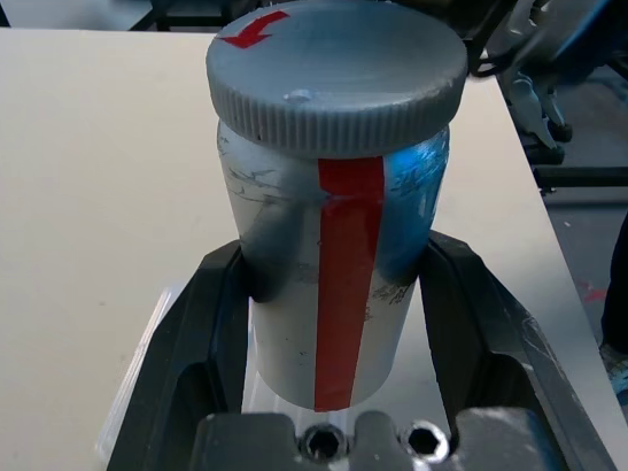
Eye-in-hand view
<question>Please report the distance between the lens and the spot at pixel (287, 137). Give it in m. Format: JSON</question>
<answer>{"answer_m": 0.076}</answer>
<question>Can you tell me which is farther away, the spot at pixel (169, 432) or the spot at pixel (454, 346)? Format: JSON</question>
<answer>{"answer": "spot at pixel (454, 346)"}</answer>
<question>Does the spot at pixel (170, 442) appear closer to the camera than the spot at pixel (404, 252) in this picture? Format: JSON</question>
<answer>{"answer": true}</answer>
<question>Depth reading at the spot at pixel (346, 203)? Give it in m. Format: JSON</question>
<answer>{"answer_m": 0.085}</answer>
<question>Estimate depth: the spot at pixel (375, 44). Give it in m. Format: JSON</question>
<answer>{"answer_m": 0.088}</answer>
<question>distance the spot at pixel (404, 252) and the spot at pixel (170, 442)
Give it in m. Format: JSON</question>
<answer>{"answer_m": 0.060}</answer>
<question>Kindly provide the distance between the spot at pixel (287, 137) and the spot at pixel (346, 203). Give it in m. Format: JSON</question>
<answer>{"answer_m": 0.017}</answer>
